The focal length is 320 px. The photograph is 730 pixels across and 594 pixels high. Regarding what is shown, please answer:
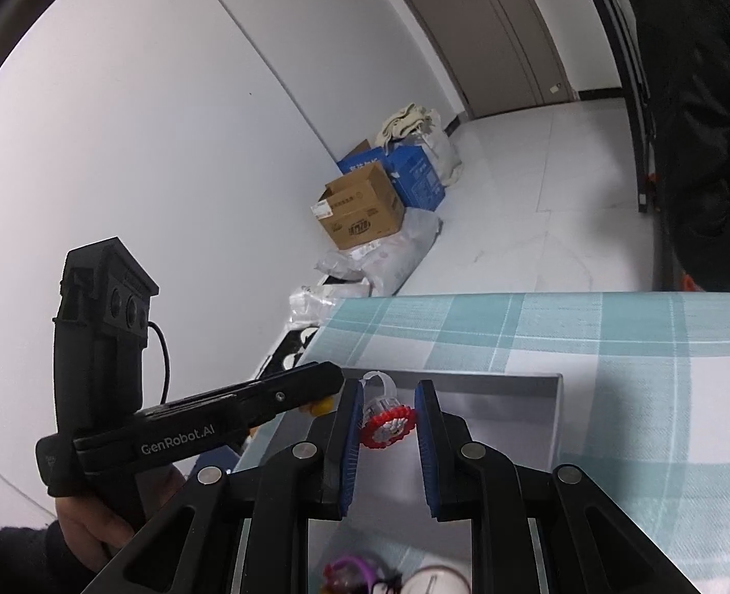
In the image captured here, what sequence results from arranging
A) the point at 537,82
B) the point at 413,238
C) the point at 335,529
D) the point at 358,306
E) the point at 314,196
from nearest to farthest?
the point at 335,529, the point at 358,306, the point at 413,238, the point at 314,196, the point at 537,82

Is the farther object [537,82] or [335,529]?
[537,82]

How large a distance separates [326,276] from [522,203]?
81.5 centimetres

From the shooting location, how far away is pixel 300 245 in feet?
3.870

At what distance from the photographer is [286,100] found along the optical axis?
108.0 cm

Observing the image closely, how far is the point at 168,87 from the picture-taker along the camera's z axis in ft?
2.408

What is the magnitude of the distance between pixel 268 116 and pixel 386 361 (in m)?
1.128

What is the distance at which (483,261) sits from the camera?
3.151 feet

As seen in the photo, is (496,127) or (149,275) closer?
(149,275)

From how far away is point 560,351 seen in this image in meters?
0.199

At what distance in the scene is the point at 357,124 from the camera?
4.508ft

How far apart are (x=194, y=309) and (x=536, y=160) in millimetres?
1517

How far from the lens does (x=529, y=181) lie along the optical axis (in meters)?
1.128

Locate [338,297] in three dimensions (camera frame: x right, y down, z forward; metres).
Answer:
(-0.090, 0.001, 1.081)

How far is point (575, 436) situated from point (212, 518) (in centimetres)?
19.7

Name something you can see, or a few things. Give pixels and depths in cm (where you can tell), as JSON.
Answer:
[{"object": "box", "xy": [505, 403], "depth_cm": 16.9}, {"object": "ring", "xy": [388, 421]}]

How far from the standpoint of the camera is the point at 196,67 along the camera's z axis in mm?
785

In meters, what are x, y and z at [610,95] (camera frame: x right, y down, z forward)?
(1.584, -1.371, 1.302)
